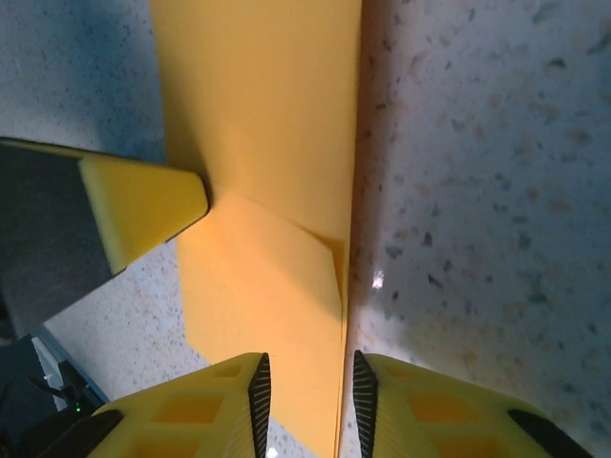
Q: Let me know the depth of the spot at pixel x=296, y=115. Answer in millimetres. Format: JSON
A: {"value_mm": 99}
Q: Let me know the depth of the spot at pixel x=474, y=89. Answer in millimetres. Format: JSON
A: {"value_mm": 69}
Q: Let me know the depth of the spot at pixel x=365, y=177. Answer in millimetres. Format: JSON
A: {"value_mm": 91}
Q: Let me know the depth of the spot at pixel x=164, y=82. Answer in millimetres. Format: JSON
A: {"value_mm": 137}
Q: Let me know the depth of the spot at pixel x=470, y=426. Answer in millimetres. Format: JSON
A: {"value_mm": 58}
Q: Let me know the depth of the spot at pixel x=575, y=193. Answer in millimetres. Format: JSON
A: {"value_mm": 64}
